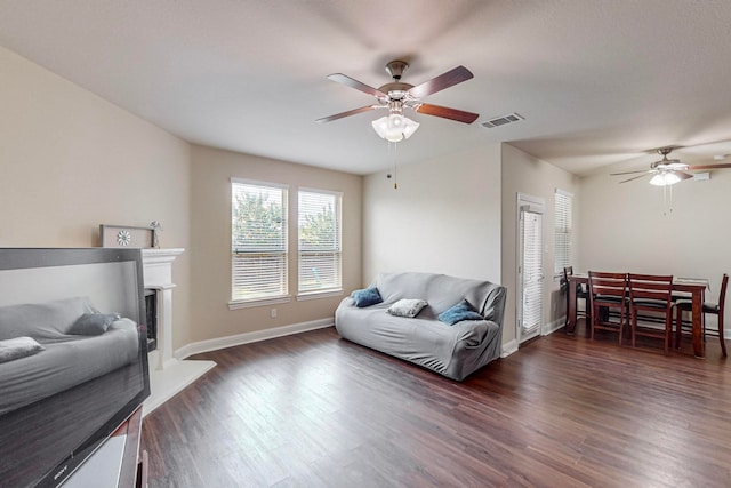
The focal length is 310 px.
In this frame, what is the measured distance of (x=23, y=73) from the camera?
2098mm

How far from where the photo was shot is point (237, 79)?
7.84 feet

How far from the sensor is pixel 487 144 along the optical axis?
13.0ft

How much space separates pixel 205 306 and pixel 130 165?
190cm

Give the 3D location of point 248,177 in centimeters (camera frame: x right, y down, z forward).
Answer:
(-164, -93, 439)

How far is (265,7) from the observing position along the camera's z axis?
166 centimetres

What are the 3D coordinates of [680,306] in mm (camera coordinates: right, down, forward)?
(4275, 853, 4258)

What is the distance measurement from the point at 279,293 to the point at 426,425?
302 cm

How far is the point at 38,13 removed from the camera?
5.52ft

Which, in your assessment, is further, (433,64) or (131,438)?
(433,64)

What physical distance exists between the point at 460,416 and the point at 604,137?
361cm

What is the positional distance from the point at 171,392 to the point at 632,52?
4.50 metres

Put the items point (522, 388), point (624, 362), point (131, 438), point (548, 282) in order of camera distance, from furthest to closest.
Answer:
point (548, 282) → point (624, 362) → point (522, 388) → point (131, 438)

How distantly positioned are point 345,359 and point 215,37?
336 cm

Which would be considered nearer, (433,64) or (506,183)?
(433,64)

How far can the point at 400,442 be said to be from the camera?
224 cm

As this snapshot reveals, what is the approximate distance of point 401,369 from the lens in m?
3.55

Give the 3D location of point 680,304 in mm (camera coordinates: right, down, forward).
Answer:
(4290, 825, 4273)

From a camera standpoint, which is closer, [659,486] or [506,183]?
[659,486]

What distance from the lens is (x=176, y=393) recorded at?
116 inches

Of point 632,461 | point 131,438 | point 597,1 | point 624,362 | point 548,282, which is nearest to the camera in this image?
point 131,438

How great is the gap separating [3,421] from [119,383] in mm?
535

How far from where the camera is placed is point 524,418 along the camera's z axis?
99.9 inches
